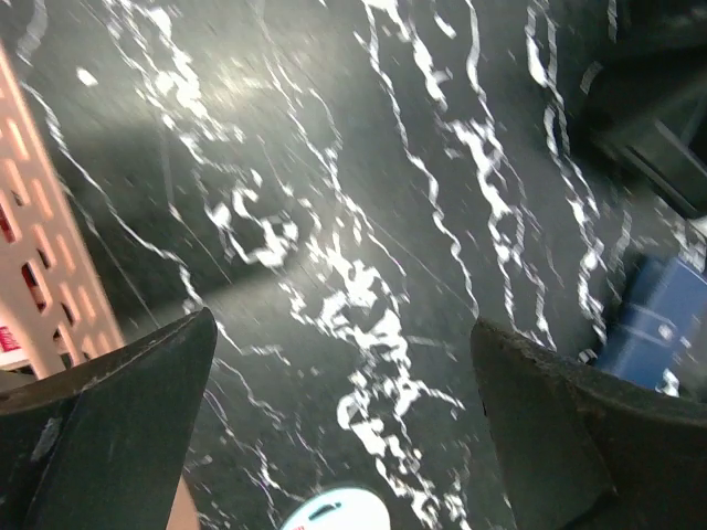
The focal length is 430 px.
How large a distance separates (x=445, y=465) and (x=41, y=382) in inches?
10.71

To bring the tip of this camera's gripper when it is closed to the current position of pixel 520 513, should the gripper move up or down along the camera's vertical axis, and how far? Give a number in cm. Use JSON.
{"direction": "down", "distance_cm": 4.2}

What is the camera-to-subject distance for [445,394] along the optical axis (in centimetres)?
28.0

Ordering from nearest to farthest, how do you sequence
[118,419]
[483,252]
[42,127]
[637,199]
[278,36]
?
[118,419], [42,127], [278,36], [483,252], [637,199]

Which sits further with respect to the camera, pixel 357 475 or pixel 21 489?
pixel 357 475

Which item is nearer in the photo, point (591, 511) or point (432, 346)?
point (591, 511)

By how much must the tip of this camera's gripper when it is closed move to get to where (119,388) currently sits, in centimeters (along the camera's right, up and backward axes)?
(-4.5, -0.6, 6.1)

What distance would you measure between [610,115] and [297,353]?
0.708 ft

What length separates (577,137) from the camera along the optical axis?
0.881 ft

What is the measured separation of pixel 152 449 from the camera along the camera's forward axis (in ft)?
0.342

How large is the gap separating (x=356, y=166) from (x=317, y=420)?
14.2 cm

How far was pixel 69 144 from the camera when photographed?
169mm

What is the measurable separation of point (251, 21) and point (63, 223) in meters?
0.112

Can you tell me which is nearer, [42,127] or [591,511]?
[591,511]

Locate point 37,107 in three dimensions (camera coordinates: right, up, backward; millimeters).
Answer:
(-117, 61, -162)

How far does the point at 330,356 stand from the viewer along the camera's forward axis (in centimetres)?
23.9

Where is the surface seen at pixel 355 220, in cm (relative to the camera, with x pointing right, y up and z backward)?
(0.5, 2.5, -22.4)

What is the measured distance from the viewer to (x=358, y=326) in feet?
0.791

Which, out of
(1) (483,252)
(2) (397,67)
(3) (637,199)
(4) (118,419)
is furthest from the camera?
(3) (637,199)

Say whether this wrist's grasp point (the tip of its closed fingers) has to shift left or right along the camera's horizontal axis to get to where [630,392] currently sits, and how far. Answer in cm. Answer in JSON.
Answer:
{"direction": "right", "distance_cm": 5.6}

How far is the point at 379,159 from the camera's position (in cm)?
22.1

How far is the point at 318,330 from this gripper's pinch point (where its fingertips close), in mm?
85

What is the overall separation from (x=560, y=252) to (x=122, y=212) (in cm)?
26.1

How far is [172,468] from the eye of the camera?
0.116 metres

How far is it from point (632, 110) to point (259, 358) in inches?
9.20

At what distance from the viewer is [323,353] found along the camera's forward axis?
0.777ft

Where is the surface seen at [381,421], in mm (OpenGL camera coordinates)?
(22, -94, -265)
